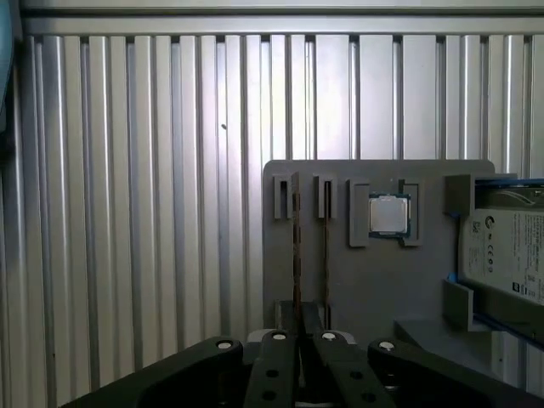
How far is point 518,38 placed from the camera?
29.9 cm

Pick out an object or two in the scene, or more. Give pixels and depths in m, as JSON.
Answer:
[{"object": "grey fixture plate", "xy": [374, 289], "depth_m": 0.298}, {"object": "grey hard drive", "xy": [510, 246], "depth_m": 0.232}, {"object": "processor chip", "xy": [389, 212], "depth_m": 0.286}]

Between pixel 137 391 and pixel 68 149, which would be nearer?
pixel 137 391

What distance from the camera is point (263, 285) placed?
0.298m

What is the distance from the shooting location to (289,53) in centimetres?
29.7

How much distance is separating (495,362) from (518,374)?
2.5 centimetres

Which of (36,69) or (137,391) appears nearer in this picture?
(137,391)

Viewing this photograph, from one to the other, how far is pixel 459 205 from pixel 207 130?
0.222 m

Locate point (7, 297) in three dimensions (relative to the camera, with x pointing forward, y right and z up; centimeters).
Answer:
(30.1, -24.0, -8.1)

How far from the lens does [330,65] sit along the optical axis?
29.7 centimetres

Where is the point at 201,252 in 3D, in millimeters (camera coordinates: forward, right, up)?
(301, -64, -39)

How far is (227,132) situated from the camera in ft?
0.977

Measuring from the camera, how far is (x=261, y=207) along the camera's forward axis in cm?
29.9

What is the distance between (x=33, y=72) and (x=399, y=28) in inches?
12.89

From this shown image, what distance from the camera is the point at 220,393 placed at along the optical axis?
0.101m

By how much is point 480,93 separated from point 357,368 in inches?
12.03

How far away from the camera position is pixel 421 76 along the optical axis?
0.980ft
